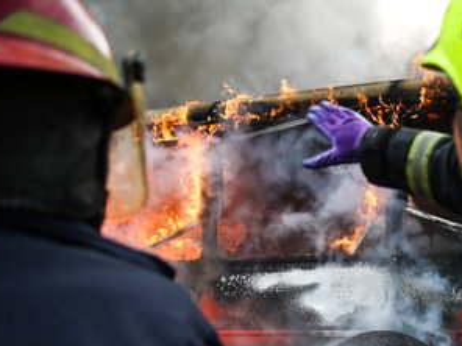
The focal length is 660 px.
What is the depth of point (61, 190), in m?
0.88
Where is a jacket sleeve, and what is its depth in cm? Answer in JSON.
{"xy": [437, 178], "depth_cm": 146.8}
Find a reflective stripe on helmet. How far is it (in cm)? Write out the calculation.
Location: (56, 38)
Edges: (8, 16), (116, 69)
Size in the image = sqrt((116 - 8)**2 + (69 - 16)**2) = 120 px
Physical size ~ 16.4 cm
Depth = focal length * physical size / size in the image = 660 * 16.4 / 120 = 90.2 cm
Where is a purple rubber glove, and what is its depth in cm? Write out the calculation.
Location: (336, 134)
Edges: (334, 164), (339, 106)
Size in the image = sqrt((339 - 334)**2 + (164 - 106)**2) = 58 px
Physical size ~ 14.8 cm
Depth = focal length * physical size / size in the image = 660 * 14.8 / 58 = 168.4 cm
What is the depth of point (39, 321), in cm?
77.9
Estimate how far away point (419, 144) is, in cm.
152.4
